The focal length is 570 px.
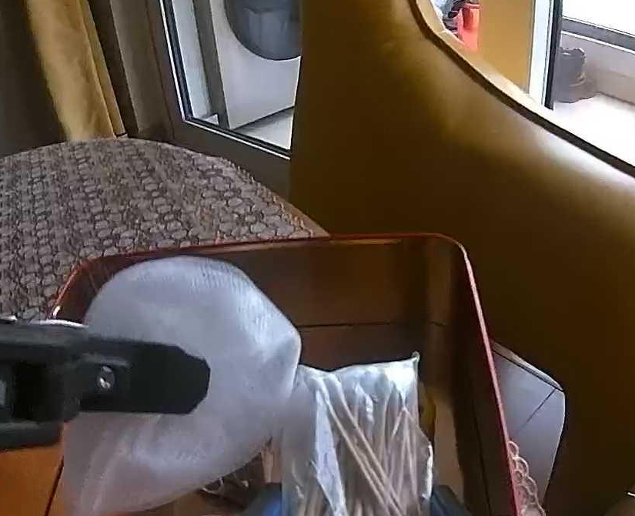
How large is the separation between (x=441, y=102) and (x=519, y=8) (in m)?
0.265

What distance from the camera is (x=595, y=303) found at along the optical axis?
488mm

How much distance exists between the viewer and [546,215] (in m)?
0.514

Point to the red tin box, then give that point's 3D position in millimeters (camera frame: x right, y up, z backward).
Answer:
(471, 331), at (58, -27, -210)

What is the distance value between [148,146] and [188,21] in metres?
1.224

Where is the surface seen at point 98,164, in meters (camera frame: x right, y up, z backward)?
(-0.210, 0.096, -0.522)

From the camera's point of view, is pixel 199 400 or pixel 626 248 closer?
pixel 199 400

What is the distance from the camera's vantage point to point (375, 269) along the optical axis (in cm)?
25.5

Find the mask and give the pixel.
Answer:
[250,365]

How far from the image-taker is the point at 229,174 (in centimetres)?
46.4

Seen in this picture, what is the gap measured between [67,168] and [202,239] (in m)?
0.237

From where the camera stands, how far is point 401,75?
2.046 feet

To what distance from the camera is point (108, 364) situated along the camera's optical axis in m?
0.100

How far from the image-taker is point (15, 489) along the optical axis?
0.602ft

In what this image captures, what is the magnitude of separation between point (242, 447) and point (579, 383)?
484mm

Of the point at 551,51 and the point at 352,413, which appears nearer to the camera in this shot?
the point at 352,413

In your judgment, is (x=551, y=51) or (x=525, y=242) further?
(x=551, y=51)

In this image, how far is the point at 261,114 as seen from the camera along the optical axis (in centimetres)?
191.9

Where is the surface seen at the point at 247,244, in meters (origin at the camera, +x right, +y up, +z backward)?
(-0.031, 0.006, -0.257)
